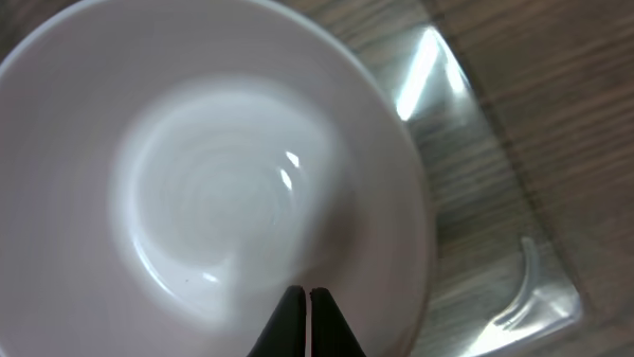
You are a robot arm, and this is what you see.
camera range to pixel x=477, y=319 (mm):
137
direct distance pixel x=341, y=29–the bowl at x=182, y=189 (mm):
92
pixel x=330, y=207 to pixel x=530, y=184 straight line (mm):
77
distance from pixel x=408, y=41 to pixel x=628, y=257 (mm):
115
